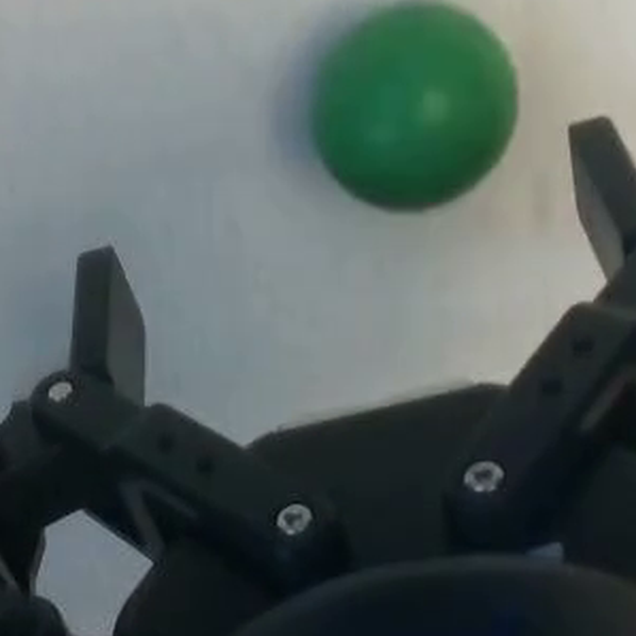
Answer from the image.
1. Determine the physical width of the ball seen at (413, 101). Give it in cm.
4.3 centimeters
2. How far off is the ball seen at (413, 101) from whoever took this picture, in cm?
26.1 centimeters
